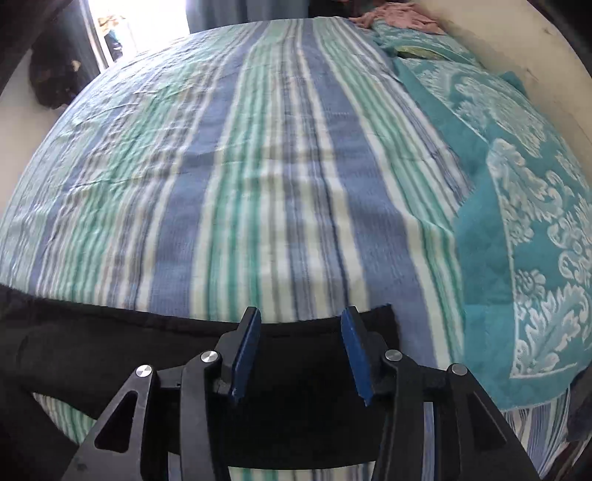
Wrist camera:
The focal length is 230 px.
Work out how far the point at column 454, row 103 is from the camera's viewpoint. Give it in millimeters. 239 millimeters
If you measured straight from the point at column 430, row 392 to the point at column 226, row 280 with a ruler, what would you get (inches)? 7.5 inches
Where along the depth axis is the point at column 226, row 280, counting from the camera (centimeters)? 21.0 centimeters
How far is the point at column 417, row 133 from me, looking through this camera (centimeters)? 27.7 centimeters
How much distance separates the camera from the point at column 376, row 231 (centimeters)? 22.3 centimeters
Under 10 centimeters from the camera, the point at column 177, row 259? no
